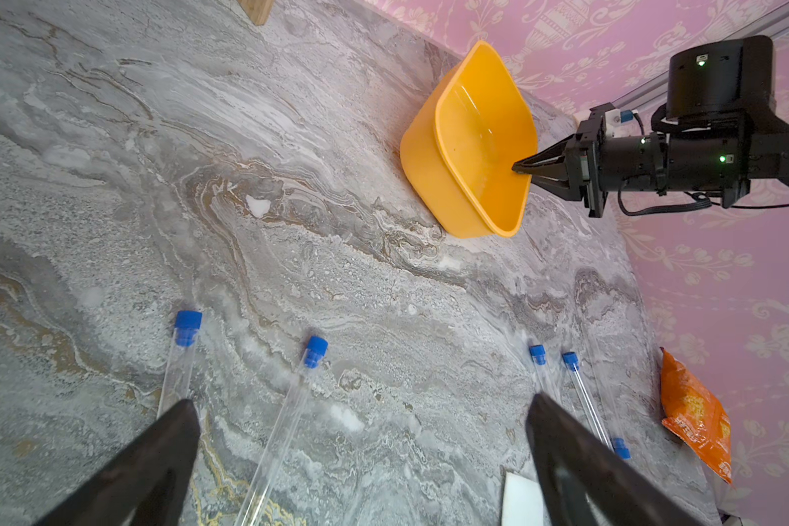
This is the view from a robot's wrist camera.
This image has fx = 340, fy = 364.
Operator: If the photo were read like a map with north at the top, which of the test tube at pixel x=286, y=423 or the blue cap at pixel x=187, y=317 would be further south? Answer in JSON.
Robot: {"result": "the test tube"}
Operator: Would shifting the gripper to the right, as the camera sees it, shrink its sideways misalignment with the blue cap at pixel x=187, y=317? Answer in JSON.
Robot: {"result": "no"}
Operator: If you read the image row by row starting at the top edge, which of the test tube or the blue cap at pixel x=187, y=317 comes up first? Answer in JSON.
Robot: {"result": "the blue cap"}
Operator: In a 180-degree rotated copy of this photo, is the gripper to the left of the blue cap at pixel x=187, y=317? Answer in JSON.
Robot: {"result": "yes"}
